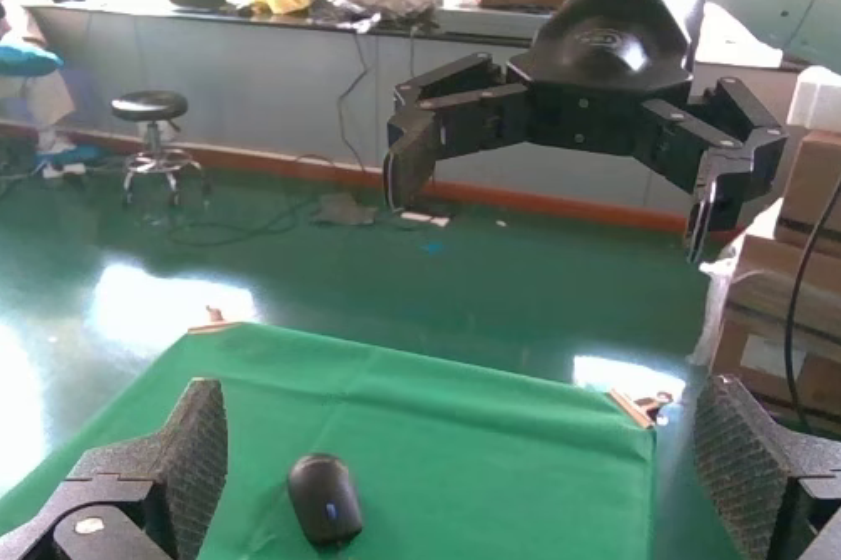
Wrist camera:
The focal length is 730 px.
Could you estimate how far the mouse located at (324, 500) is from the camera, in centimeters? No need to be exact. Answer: 65 cm
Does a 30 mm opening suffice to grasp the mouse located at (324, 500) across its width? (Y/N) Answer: N
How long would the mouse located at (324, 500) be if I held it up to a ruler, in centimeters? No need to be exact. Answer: 8 cm
